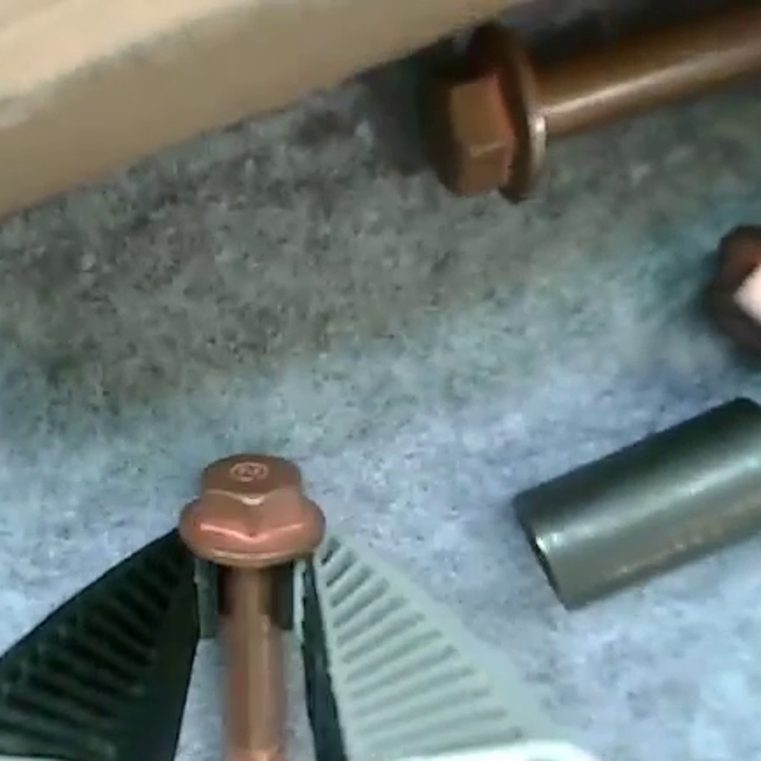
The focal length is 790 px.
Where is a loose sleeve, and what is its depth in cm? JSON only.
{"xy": [664, 500], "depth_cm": 10.0}
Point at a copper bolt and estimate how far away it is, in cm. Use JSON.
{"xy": [250, 517], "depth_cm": 10.0}
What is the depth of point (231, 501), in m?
0.101
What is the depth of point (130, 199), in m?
0.106
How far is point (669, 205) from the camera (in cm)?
10.3
